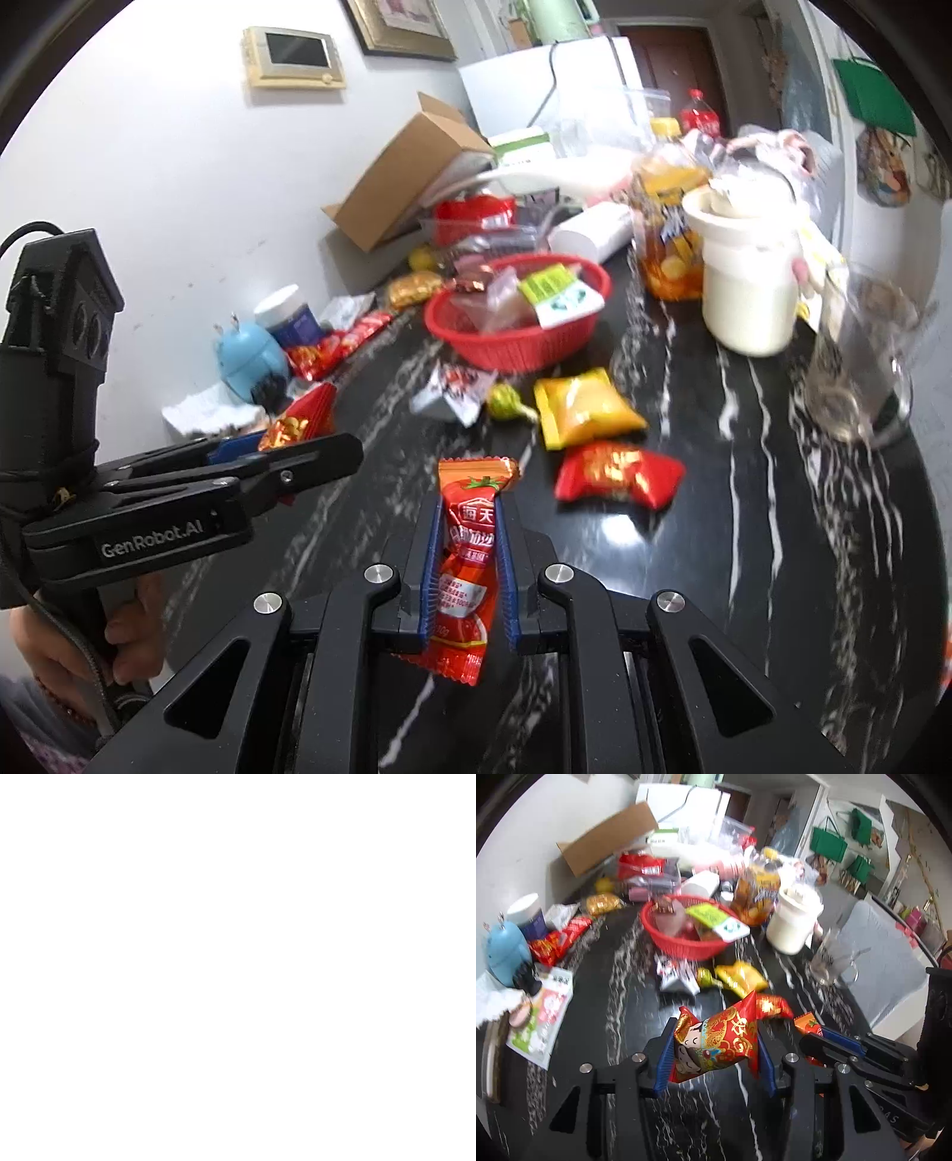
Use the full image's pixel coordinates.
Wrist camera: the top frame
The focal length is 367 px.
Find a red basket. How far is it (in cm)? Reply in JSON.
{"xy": [528, 346], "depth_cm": 28.8}
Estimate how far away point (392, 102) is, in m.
0.647
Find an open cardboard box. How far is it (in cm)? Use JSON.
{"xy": [411, 171], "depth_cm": 44.2}
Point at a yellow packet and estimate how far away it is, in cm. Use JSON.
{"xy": [587, 409], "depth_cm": 23.6}
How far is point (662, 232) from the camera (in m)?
0.299
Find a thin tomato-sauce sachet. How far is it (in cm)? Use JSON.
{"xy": [465, 559], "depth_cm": 10.5}
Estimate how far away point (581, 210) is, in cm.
62.5
